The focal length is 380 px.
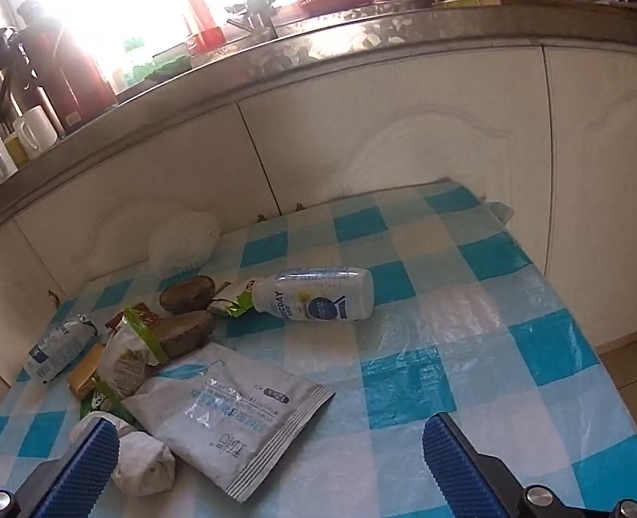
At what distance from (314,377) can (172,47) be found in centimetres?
97.0

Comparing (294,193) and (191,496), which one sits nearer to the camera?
(191,496)

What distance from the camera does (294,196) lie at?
19.01 inches

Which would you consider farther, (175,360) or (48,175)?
(48,175)

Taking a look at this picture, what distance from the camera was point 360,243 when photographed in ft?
1.265

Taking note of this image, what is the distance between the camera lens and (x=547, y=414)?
0.179 metres

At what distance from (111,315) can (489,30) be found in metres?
0.570

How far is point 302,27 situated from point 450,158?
562mm

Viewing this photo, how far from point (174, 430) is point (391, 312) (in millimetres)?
184

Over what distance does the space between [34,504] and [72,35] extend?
3.111ft

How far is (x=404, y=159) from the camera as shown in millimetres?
460

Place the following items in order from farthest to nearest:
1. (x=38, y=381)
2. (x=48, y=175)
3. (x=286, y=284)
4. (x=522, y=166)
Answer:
(x=522, y=166) > (x=48, y=175) > (x=38, y=381) > (x=286, y=284)

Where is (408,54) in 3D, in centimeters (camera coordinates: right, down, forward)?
(11.0, -24.1, 38.6)

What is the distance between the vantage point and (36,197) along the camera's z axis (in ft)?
1.451

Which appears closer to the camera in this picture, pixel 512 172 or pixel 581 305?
pixel 512 172

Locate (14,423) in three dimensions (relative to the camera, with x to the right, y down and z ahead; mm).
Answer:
(-329, 167, 278)

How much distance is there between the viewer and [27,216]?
455 mm

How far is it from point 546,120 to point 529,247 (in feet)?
0.672

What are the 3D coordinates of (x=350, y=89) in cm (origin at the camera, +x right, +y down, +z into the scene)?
(4.2, -19.9, 41.0)

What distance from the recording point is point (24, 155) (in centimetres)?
58.6

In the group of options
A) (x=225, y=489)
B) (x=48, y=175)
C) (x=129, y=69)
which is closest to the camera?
(x=225, y=489)

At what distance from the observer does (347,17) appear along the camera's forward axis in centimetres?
76.3

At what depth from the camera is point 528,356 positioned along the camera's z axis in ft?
0.715
